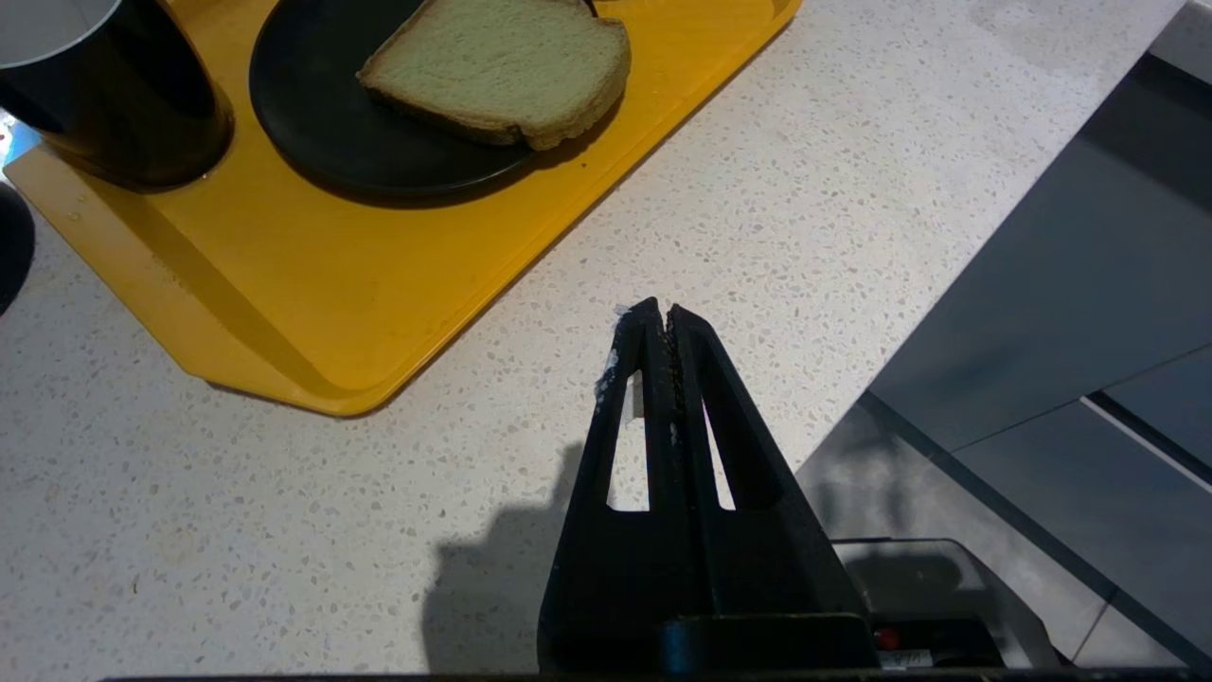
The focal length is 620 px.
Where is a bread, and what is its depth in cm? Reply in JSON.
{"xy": [497, 67], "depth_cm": 34.5}
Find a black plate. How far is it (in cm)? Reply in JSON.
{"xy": [312, 142], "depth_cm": 33.9}
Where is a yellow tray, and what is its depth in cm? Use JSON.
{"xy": [379, 283], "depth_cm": 32.3}
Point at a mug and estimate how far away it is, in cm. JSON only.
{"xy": [113, 104], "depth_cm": 29.4}
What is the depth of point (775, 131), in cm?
36.3
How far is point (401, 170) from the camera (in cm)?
33.2
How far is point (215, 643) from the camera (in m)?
0.259
